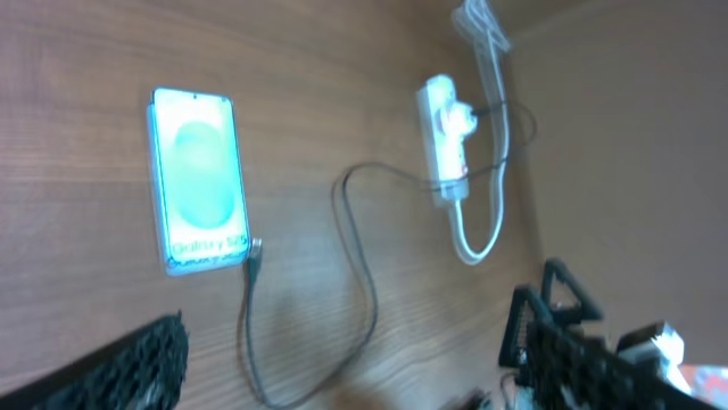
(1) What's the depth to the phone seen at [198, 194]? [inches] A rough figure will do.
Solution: 12 inches
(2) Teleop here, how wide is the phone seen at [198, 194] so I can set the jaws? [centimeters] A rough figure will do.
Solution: 7 centimeters
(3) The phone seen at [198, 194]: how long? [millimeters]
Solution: 154 millimeters
